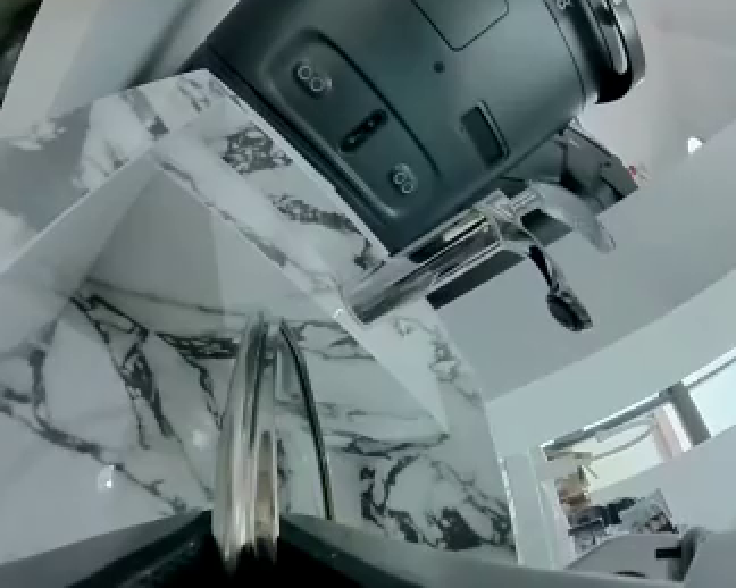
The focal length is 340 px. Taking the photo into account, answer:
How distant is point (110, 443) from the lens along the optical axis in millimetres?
168

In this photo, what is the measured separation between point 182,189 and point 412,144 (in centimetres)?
49.9

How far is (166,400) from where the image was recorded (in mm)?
230

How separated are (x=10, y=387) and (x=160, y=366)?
0.124 meters

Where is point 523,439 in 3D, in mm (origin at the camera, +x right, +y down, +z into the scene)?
(297, 250, 618)

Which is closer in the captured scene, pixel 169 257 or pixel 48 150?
pixel 48 150

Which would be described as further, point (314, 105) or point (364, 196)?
point (364, 196)

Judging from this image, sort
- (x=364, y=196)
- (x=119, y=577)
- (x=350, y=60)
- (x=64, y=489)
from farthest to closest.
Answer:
1. (x=364, y=196)
2. (x=350, y=60)
3. (x=64, y=489)
4. (x=119, y=577)

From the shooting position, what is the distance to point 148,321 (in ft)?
0.808

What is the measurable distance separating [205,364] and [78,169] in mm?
245

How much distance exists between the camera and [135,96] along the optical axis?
12.1 centimetres

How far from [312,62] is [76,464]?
0.599 m

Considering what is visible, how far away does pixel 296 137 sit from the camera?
1.830ft

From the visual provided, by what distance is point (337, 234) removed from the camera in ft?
1.025

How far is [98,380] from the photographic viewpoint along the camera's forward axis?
0.185 meters

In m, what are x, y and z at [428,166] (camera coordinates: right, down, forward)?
(0.114, -0.226, 0.643)

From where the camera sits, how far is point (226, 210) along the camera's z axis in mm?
215

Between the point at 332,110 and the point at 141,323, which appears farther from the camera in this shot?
the point at 332,110

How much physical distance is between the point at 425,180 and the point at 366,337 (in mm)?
445

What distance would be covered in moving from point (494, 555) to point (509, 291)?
1.567ft

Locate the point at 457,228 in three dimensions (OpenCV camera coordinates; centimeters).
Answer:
(6.9, -5.0, 27.9)

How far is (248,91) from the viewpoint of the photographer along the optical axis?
50.4 cm

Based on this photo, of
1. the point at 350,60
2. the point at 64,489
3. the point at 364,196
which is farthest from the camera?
the point at 364,196
